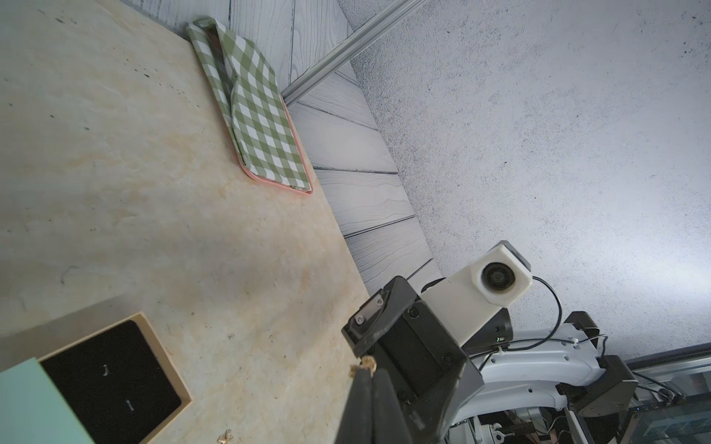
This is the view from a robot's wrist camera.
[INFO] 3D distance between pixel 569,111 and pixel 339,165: 60.1 cm
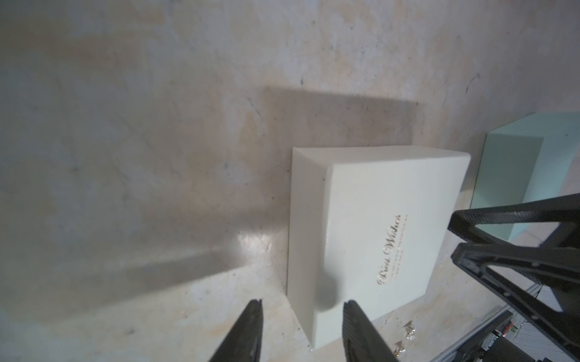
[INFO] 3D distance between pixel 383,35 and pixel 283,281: 13.9 cm
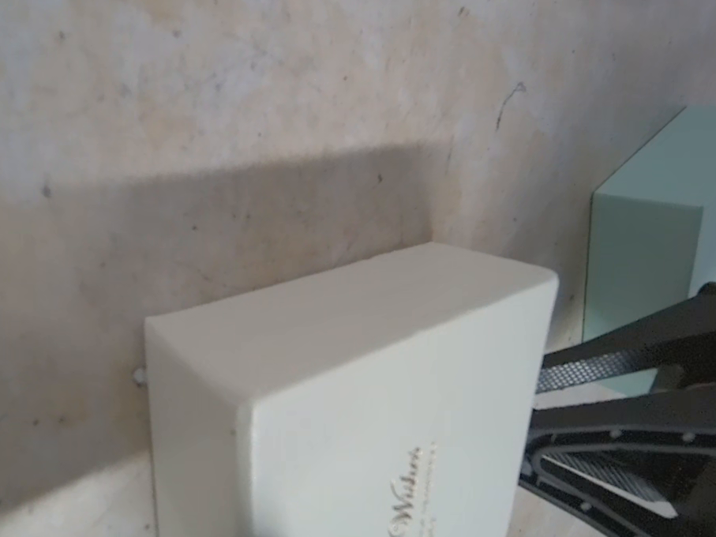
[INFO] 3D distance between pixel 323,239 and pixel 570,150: 12.2 cm
